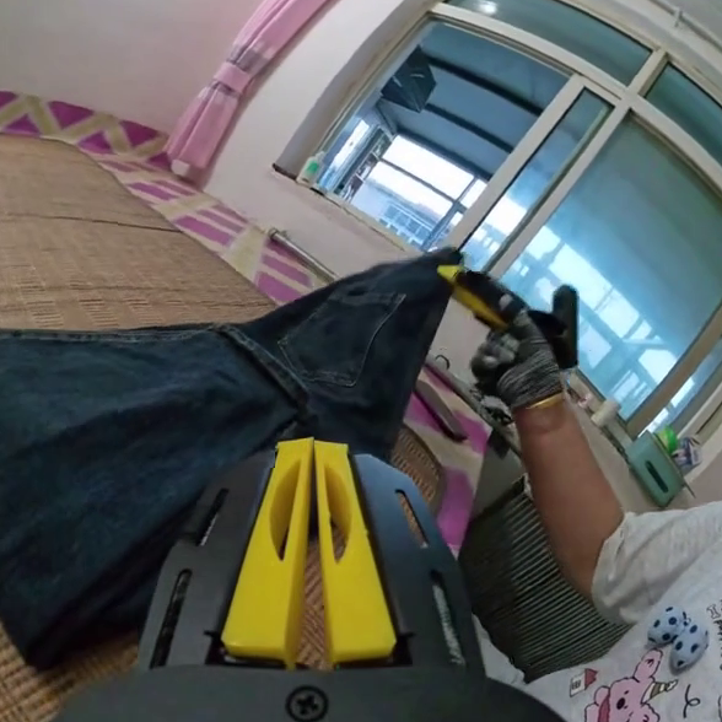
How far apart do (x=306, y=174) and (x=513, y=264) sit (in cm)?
110.7

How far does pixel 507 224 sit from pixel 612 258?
51.0 cm

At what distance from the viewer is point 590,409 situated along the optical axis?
1236 mm

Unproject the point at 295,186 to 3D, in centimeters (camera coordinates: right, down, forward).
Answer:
(-30.8, -90.0, 165.3)

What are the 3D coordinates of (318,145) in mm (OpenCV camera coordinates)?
(-201, -1208, 1752)

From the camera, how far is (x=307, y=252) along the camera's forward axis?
1.637 meters

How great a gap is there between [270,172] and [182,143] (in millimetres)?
601

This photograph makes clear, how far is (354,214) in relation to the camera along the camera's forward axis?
1559 mm

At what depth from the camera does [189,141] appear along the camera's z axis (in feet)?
5.467

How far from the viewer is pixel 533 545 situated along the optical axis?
1.136m

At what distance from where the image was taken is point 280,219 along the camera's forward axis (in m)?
1.687

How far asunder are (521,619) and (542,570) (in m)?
0.279

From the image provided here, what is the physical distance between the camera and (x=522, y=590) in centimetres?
114.2

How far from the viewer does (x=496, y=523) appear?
1214 mm

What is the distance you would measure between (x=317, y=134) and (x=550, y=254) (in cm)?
132.8

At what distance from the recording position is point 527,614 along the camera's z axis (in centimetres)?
112.1

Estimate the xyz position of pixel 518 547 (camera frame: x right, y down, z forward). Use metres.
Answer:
(0.652, 0.701, 1.164)
